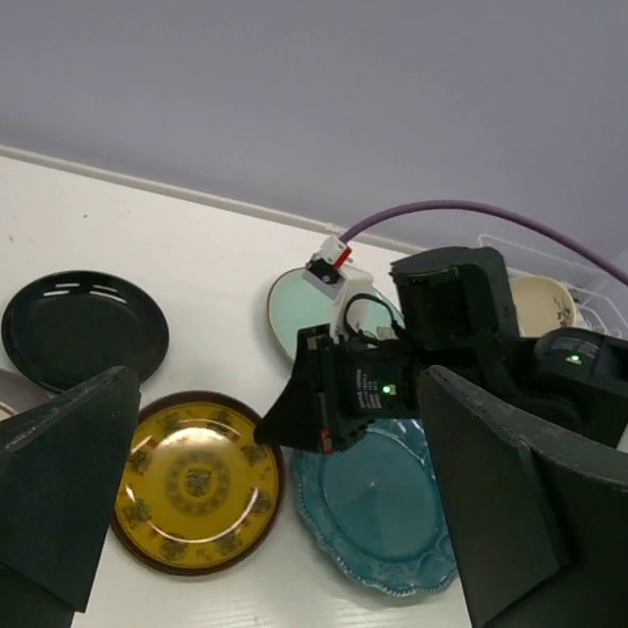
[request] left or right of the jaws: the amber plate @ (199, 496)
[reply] left
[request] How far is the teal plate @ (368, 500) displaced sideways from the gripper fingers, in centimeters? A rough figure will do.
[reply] right by 7 cm
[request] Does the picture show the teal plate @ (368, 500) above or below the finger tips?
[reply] below
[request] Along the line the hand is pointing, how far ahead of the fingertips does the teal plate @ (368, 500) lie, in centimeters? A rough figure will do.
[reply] 10 cm
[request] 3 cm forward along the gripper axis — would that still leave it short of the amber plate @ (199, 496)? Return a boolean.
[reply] true
